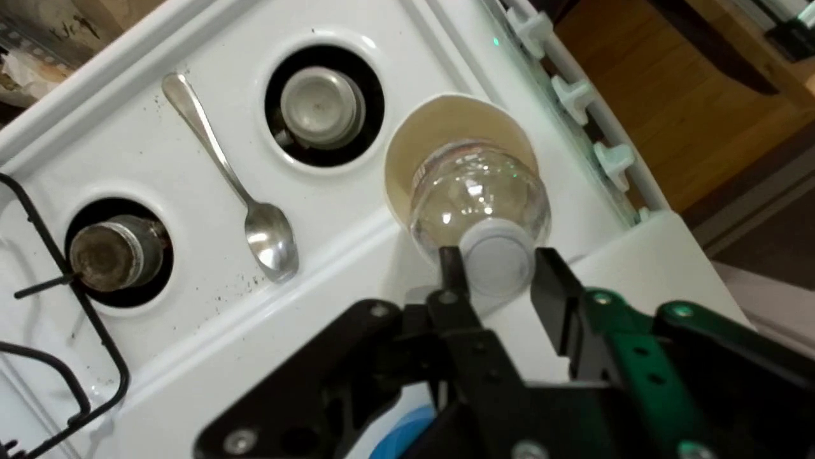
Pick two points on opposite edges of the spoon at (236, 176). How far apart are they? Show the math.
Actual size ≈ 19.5 cm
Edge pixels: (180, 74), (291, 275)
Apparent size = √((291 − 180)² + (275 − 74)²) = 230 px
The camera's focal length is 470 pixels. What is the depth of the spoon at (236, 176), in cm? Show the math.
Depth = focal length × actual size / apparent size = 470 × 19.5 / 230 = 39.8 cm
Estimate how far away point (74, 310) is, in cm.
43.0
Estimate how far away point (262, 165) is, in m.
0.40
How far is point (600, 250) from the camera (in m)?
0.36
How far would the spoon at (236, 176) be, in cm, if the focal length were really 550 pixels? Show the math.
Depth = focal length × actual size / apparent size = 550 × 19.5 / 230 = 46.6 cm
